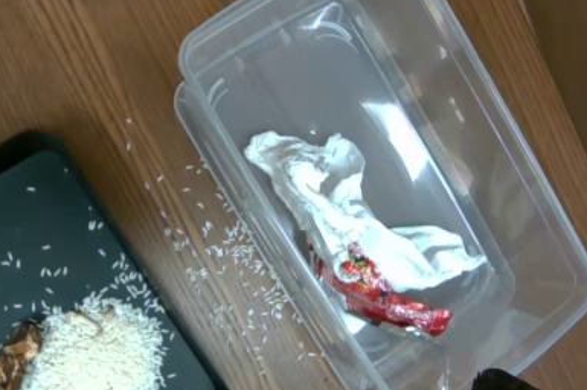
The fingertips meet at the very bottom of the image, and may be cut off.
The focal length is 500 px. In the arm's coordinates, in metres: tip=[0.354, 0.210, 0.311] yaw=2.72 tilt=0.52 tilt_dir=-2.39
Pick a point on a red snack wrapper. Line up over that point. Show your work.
Red snack wrapper: at (375, 302)
Spot straight below the gripper: (151, 261)
Offset right in the image ≈ 0.177 m
Offset up in the image ≈ -0.030 m
Image right, in the arm's axes = (cos(yaw), sin(yaw)) = (cos(2.72), sin(2.72)) = (-0.912, 0.409)
Image up, in the arm's axes = (-sin(yaw), cos(yaw)) = (-0.409, -0.912)
Move = offset right × image right + offset up × image up = 0.177 × (-0.912, 0.409) + (-0.030) × (-0.409, -0.912) = (-0.149, 0.100) m
Goal = tip + move = (0.354, 0.210) + (-0.149, 0.100) = (0.205, 0.310) m
Distance to move = √((-0.149)² + 0.100²) = 0.179 m
Lined up before moving (within 0.02 m)? 0.179 ≥ 0.02, so no
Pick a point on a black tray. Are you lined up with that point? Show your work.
Black tray: at (12, 204)
Spot straight below the gripper: (151, 261)
Offset right in the image ≈ -0.107 m
Offset up in the image ≈ 0.044 m
Image right, in the arm's axes = (cos(yaw), sin(yaw)) = (cos(2.72), sin(2.72)) = (-0.912, 0.409)
Image up, in the arm's axes = (-sin(yaw), cos(yaw)) = (-0.409, -0.912)
Move = offset right × image right + offset up × image up = -0.107 × (-0.912, 0.409) + 0.044 × (-0.409, -0.912) = (0.080, -0.084) m
Goal = tip + move = (0.354, 0.210) + (0.080, -0.084) = (0.434, 0.126) m
Distance to move = √(0.080² + (-0.084)²) = 0.116 m
Lined up (within 0.02 m)? 0.116 ≥ 0.02, so no
